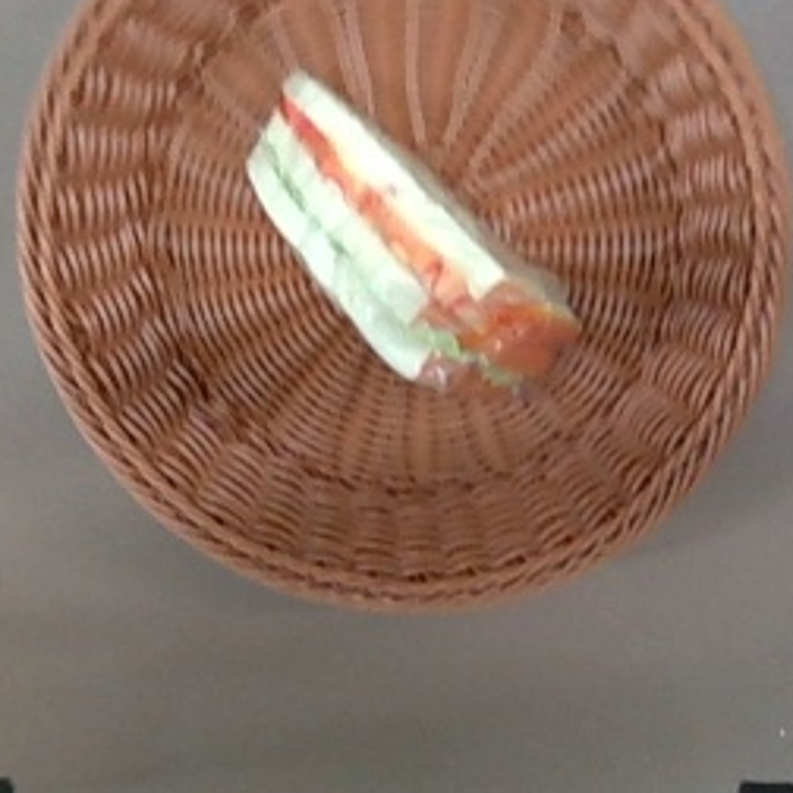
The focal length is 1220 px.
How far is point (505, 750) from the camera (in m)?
0.58
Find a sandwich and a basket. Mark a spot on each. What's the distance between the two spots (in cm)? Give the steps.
Sandwich: pixel (404, 234), depth ≈ 41.1 cm
Basket: pixel (140, 413), depth ≈ 49.9 cm
Gap in the image plane ≈ 12.9 cm
Depth gap = 49.9 − 41.1 = 8.8 cm
Distance = √(gap in the image plane² + depth gap²) = √(12.9² + 8.8²) = 15.6 cm
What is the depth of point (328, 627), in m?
0.56
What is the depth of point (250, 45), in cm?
48.3
